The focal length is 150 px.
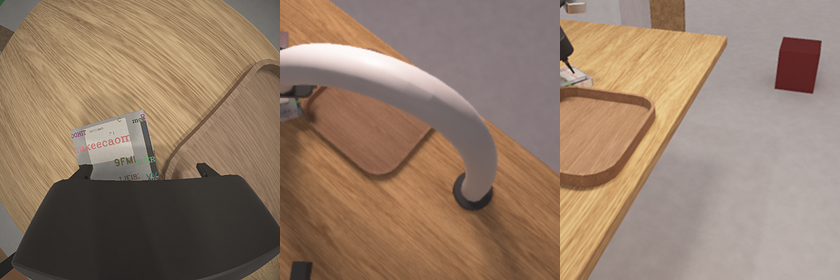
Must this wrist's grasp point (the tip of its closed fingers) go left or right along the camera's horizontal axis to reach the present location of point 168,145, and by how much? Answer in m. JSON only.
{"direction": "right", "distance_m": 0.032}

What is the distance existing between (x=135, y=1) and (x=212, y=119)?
224mm

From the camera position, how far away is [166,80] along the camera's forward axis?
7.28 inches

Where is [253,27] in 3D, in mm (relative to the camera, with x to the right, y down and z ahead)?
(191, -183, 150)

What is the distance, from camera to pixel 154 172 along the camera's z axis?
17.7 cm

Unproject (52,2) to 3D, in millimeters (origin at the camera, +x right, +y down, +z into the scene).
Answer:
(-192, -314, 202)

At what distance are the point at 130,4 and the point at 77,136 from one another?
0.229 m

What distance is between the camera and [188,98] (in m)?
0.182

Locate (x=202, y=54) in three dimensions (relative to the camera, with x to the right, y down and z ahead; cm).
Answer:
(8.7, -11.6, 17.3)

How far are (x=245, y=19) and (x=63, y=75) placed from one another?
31.8 centimetres

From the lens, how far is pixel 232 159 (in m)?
0.176

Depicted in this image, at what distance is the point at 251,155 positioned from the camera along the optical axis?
0.559 ft

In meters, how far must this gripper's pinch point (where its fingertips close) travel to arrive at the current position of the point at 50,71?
0.230

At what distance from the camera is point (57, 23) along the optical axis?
0.203 metres

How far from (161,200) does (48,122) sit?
0.781 feet

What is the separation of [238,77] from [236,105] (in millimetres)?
41

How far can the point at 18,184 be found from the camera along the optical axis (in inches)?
9.81

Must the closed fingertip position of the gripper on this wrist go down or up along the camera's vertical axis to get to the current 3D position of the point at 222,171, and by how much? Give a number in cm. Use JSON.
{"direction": "down", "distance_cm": 2.0}

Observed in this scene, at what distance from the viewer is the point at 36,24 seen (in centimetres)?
21.2

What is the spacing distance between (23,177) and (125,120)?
25.5cm

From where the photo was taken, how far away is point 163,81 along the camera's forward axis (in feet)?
0.609

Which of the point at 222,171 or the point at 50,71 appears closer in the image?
the point at 222,171
